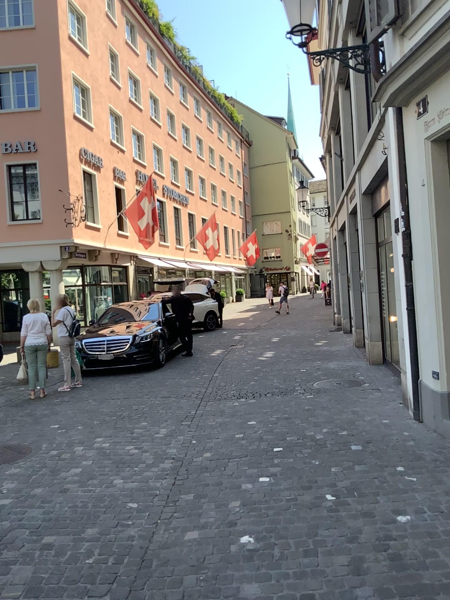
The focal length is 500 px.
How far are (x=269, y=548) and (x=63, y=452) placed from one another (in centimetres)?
273

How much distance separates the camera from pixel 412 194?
488 centimetres

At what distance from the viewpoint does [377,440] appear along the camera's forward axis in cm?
463

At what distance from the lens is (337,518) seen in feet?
10.5

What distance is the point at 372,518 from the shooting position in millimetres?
3170

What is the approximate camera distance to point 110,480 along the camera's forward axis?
13.7ft

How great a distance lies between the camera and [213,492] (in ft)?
12.5

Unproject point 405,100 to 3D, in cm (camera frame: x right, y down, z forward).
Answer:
(174, -192, 484)

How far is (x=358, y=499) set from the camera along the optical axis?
136 inches

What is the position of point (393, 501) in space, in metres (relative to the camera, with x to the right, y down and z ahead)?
(1.13, 1.37, 3.37)

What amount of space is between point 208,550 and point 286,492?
0.89 m

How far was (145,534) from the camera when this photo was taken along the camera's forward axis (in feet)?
10.6

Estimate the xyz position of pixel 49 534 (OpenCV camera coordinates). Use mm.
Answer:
(-1170, 1564, 3303)

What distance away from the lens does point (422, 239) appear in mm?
4676
